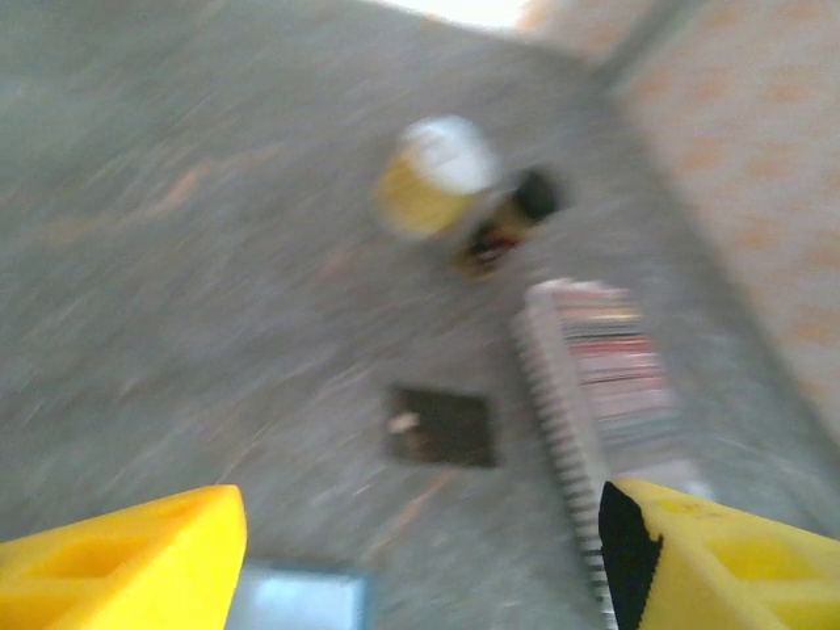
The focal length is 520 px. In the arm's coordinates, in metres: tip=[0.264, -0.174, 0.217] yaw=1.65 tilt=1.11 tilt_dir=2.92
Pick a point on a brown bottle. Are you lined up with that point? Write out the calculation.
Brown bottle: at (534, 200)
Going straight down, the gripper lands at: (208, 594)
Offset right in the picture ~ 0.148 m
Offset up in the picture ~ 0.239 m
Picture right, in the arm's axes = (cos(yaw), sin(yaw)) = (cos(1.65), sin(1.65)) = (-0.079, 0.997)
Picture up, in the arm's axes = (-sin(yaw), cos(yaw)) = (-0.997, -0.079)
Move = offset right * picture right + offset up * picture up = 0.148 * (-0.079, 0.997) + 0.239 * (-0.997, -0.079) = (-0.250, 0.129) m
New position = tip + move = (0.264, -0.174) + (-0.250, 0.129) = (0.014, -0.045) m
Length of the move = sqrt((-0.250)**2 + 0.129**2) = 0.281 m
Lined up (within 0.02 m)? 0.281 >= 0.02, so no
